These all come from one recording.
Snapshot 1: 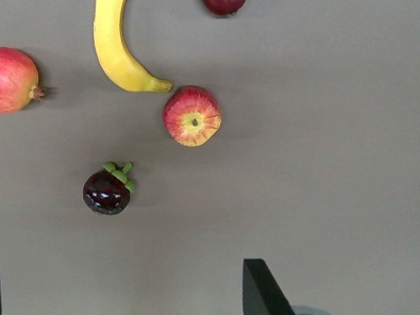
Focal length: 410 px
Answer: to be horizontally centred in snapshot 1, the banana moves right.
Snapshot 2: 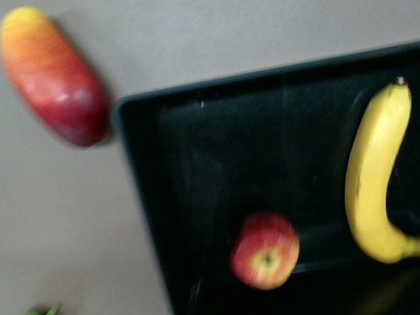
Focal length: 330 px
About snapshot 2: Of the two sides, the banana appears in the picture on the right.
